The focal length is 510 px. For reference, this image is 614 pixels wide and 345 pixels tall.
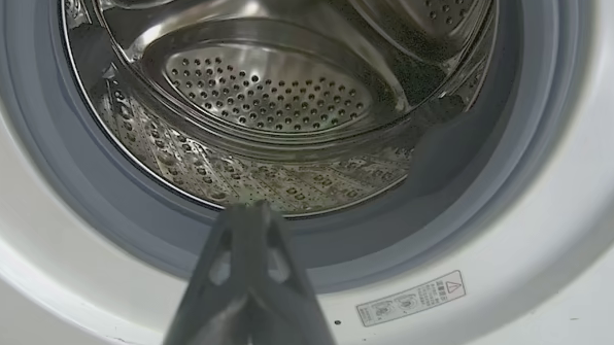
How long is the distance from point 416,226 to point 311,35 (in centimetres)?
38.4

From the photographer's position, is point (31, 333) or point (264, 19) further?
point (264, 19)

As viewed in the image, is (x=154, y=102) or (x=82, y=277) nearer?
(x=82, y=277)

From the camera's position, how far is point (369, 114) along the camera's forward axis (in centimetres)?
73.4

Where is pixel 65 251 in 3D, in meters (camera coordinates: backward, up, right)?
(-0.374, -0.062, -0.187)

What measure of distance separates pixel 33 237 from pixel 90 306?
0.073 meters

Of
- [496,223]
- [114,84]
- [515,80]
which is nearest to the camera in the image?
[515,80]

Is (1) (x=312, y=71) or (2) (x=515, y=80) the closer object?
(2) (x=515, y=80)

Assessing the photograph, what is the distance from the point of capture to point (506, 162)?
323 mm

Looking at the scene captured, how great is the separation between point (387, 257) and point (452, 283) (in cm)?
5.5

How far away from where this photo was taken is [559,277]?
0.356m

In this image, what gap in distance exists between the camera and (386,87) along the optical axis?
2.331ft

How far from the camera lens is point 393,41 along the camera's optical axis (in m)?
0.674

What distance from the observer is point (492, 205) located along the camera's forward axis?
342 millimetres

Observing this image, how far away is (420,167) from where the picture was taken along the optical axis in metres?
0.396

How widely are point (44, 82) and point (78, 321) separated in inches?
7.59

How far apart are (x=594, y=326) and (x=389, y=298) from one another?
0.474 feet

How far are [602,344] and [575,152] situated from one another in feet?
0.530

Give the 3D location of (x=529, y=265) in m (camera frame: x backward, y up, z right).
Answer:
(-0.364, -0.065, 0.153)

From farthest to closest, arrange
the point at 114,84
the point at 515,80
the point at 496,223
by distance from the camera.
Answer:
the point at 114,84 → the point at 496,223 → the point at 515,80

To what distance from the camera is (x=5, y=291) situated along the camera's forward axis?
0.371 metres

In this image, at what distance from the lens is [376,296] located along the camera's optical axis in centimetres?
38.9

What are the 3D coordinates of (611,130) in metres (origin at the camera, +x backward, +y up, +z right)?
(-0.312, 0.024, 0.177)
